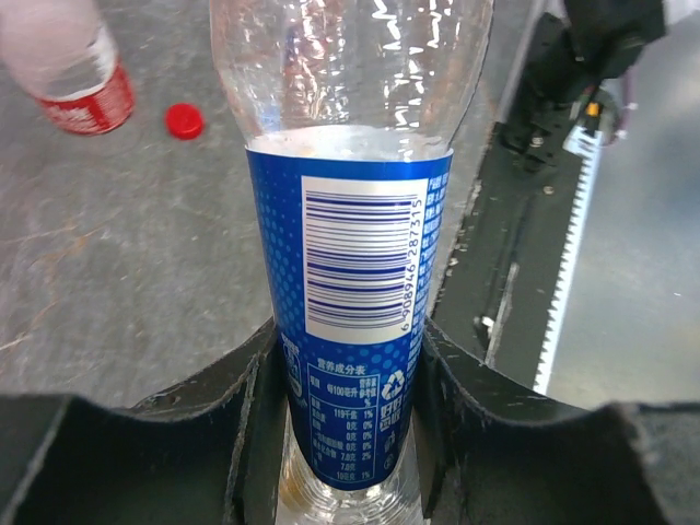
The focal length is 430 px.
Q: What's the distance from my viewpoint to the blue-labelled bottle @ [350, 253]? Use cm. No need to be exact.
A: 8 cm.
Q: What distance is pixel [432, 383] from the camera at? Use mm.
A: 85 mm.
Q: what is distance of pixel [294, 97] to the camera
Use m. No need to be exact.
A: 0.08 m.
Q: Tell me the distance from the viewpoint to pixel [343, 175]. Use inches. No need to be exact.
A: 3 in.
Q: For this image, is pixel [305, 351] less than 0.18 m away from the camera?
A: Yes.
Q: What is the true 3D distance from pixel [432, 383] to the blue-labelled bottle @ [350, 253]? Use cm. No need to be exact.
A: 3 cm.
